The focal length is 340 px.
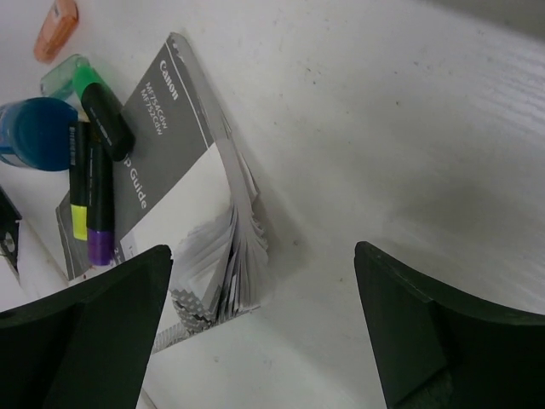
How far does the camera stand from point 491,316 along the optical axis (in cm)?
6.6

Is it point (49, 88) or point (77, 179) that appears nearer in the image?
point (77, 179)

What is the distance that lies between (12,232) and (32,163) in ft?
0.86

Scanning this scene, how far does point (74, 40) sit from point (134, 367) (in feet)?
1.05

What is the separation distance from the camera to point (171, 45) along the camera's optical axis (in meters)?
0.22

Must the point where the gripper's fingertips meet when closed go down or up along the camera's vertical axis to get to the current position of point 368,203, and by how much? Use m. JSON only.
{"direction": "up", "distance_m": 0.021}

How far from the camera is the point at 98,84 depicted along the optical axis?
0.28 metres

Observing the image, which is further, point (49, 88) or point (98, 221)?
point (49, 88)

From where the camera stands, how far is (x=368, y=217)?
16.5cm

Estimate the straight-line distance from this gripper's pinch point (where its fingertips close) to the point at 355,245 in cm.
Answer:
4.6

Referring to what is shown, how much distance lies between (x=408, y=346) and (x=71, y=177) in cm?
30.4

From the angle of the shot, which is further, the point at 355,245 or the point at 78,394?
the point at 355,245

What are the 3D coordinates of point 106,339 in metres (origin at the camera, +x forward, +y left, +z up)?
(0.092, 0.046, -0.036)

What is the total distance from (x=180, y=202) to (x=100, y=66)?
0.520ft

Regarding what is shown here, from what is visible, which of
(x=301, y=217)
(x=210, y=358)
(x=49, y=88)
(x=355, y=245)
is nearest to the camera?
(x=355, y=245)

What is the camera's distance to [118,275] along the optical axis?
104mm

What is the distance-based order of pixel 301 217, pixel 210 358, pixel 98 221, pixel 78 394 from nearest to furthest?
pixel 78 394 < pixel 301 217 < pixel 210 358 < pixel 98 221

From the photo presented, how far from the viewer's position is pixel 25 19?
36.3 centimetres

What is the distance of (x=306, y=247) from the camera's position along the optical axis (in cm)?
18.9

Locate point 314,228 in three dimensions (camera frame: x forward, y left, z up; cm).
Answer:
(18.4, -2.2, -1.2)

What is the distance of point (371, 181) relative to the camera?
0.16 metres

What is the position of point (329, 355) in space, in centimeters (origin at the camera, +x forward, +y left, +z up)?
(19.0, -3.1, -8.4)

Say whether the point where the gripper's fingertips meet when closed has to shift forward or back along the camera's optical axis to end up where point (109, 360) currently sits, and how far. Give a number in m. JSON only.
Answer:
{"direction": "back", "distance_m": 0.056}

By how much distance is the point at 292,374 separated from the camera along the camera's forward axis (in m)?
0.21

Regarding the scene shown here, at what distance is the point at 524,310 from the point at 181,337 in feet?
0.75

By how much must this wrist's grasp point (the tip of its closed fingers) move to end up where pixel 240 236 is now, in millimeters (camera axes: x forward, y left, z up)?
(33, 13, 3)
